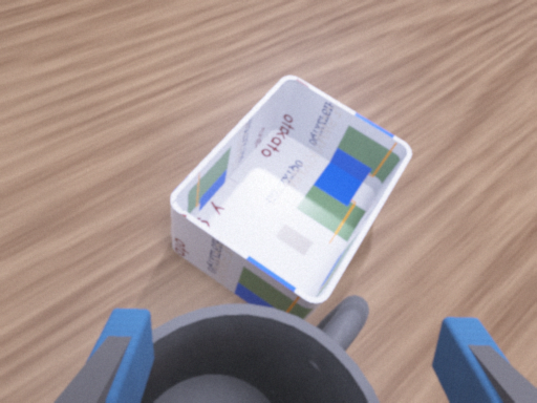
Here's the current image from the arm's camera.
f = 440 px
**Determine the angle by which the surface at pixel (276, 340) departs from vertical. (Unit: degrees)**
approximately 0°

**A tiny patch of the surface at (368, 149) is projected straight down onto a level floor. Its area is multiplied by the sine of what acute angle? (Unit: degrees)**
approximately 0°

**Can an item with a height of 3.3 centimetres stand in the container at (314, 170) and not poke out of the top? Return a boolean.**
true

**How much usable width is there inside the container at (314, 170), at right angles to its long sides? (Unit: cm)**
approximately 8.3 centimetres

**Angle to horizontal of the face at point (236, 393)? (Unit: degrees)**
approximately 0°

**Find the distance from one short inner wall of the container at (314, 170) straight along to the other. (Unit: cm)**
approximately 11.1 centimetres

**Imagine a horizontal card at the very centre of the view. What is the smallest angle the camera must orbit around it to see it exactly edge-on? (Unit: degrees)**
approximately 58°

